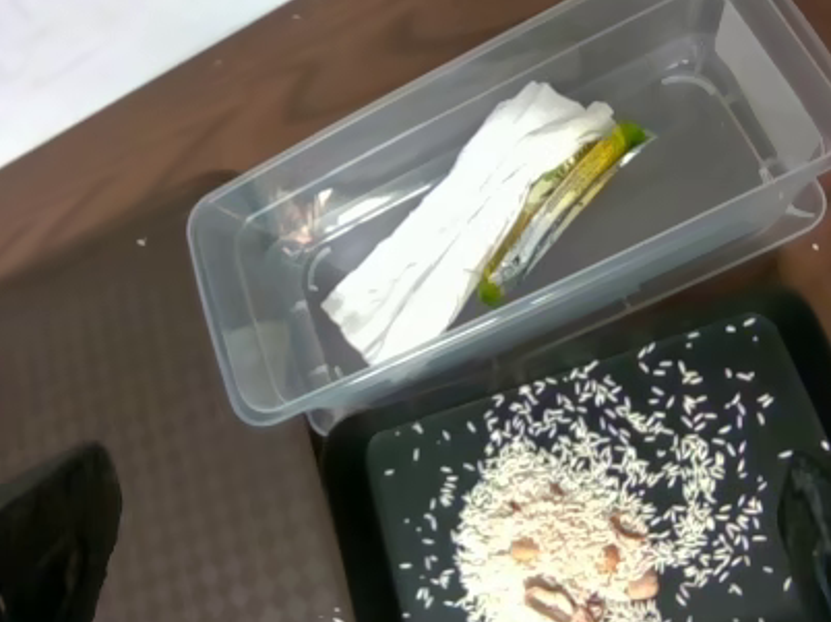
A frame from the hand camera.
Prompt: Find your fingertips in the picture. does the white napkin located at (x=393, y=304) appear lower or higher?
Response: Higher.

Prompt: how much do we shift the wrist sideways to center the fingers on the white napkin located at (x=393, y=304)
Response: Left by 3.0 centimetres.

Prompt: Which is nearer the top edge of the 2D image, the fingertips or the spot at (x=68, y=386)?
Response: The spot at (x=68, y=386).

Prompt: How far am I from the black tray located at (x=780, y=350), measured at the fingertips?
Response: About 31.8 centimetres.

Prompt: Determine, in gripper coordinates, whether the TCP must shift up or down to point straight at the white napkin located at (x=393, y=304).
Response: Down.

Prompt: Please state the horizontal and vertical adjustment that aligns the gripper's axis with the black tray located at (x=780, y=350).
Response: Right by 18.0 centimetres; down by 12.2 centimetres.

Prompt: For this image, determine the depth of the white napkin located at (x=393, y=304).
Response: About 40.8 centimetres.

